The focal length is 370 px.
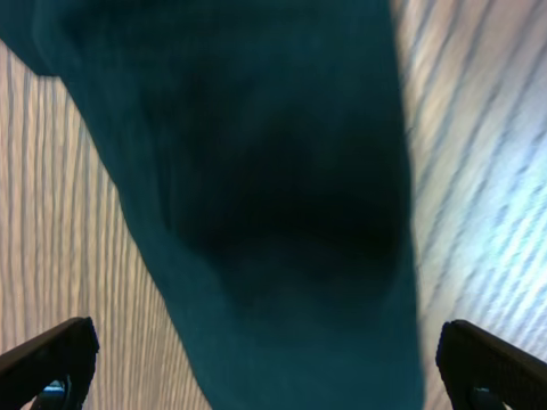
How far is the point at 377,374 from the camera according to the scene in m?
0.180

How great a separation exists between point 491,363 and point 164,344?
0.581 ft

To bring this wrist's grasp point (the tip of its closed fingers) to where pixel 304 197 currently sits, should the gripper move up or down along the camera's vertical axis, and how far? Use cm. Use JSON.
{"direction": "up", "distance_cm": 3.8}

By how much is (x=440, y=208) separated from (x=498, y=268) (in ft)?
0.112

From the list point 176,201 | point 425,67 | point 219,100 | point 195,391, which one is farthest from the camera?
point 195,391

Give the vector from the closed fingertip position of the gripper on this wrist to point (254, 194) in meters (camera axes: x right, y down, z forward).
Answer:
(-0.006, -0.039, 0.065)

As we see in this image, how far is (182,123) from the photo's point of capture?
0.156 m

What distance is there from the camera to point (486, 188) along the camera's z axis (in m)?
0.138

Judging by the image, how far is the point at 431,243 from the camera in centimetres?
15.0

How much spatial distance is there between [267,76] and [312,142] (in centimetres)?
3.1

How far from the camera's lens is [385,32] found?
12.7cm

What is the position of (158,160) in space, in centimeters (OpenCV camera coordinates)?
(-5.2, -2.0, 16.6)

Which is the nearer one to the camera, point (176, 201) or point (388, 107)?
point (388, 107)

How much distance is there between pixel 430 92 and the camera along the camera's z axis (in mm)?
130

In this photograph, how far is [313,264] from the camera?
0.546 ft

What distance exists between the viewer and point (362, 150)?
143 millimetres

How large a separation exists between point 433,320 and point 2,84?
0.227m

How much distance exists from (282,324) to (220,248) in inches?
1.91

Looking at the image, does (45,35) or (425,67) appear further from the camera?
(45,35)

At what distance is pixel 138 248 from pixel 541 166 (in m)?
0.177

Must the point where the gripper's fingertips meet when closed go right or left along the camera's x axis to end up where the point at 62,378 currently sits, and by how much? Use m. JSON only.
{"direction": "left", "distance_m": 0.044}

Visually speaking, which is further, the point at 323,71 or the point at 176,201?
the point at 176,201

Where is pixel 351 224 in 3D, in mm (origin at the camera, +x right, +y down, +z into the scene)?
(33, 8, 155)

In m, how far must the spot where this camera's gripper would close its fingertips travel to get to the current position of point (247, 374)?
0.121

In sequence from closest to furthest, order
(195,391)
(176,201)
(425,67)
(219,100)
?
(425,67) → (219,100) → (176,201) → (195,391)

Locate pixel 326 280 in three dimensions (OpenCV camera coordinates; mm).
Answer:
(24, 34, 168)

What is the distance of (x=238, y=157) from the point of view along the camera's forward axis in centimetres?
15.6
